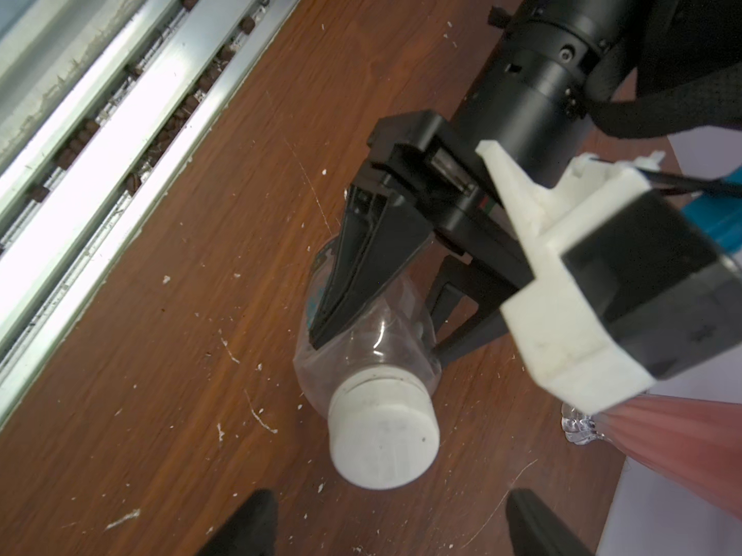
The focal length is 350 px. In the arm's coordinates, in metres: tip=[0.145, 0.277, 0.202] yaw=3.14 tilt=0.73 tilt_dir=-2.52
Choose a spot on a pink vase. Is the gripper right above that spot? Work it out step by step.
Pink vase: pixel (717, 447)
Spot straight below the gripper: (323, 457)
Error right in the image: about 0.387 m
Error up in the image: about -0.080 m, ignoring height (the point only appears above the landing spot because of the viewpoint)
Image right, in the arm's axes = (cos(yaw), sin(yaw)) = (cos(3.14), sin(3.14)) = (-1.000, 0.002)
Image up, in the arm's axes = (-sin(yaw), cos(yaw)) = (-0.002, -1.000)
Move = error right * image right + error up * image up = 0.387 * (-1.000, 0.002) + (-0.080) * (-0.002, -1.000) = (-0.387, 0.081) m
Goal = tip + move = (0.145, 0.277) + (-0.387, 0.081) = (-0.242, 0.358) m
Length of the move = sqrt((-0.387)^2 + 0.081^2) = 0.395 m
Lined up (within 0.02 m)? 0.395 >= 0.02, so no
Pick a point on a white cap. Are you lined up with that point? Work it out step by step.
White cap: pixel (380, 417)
Spot straight below the gripper: (323, 457)
Error right in the image: about 0.016 m
Error up in the image: about 0.014 m
Image right, in the arm's axes = (cos(yaw), sin(yaw)) = (cos(3.14), sin(3.14)) = (-1.000, 0.002)
Image up, in the arm's axes = (-sin(yaw), cos(yaw)) = (-0.002, -1.000)
Move = error right * image right + error up * image up = 0.016 * (-1.000, 0.002) + 0.014 * (-0.002, -1.000) = (-0.016, -0.014) m
Goal = tip + move = (0.145, 0.277) + (-0.016, -0.014) = (0.129, 0.263) m
Length of the move = sqrt((-0.016)^2 + (-0.014)^2) = 0.021 m
Lined up (within 0.02 m)? 0.021 >= 0.02, so no
